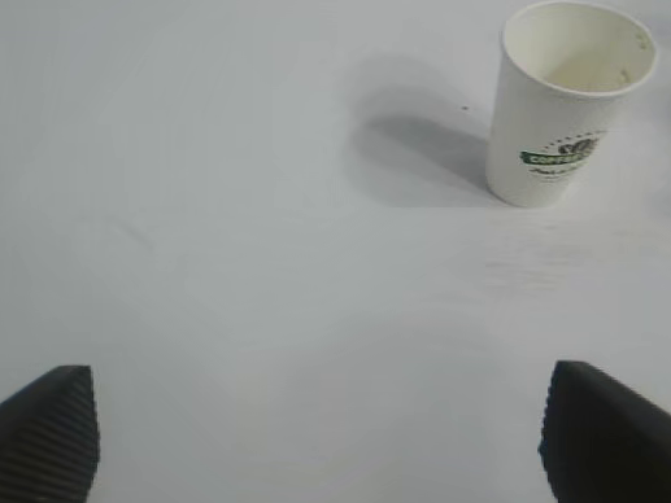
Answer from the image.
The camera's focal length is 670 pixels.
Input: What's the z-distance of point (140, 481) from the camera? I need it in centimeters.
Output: approximately 34.4cm
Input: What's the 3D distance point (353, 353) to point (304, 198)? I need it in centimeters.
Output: approximately 12.3cm
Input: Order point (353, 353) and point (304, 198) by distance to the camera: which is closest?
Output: point (353, 353)
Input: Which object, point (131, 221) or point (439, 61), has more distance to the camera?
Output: point (439, 61)
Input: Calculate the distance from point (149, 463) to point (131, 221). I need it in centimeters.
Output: approximately 16.8cm
